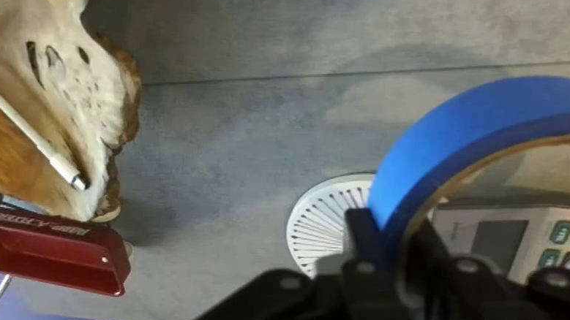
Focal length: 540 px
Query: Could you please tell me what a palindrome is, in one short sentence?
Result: A palindrome is a word or phrase that reads the same forwards and backwards.
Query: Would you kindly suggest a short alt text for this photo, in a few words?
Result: Robot gripper holding blue tape above grey surface
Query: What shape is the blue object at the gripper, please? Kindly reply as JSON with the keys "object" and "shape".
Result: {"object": "roll of blue tape", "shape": "ring"}
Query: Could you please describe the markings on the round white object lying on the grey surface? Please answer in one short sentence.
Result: It has thin dark lines radiating outward like spokes.
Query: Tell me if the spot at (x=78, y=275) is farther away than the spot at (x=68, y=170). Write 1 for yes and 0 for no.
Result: 1
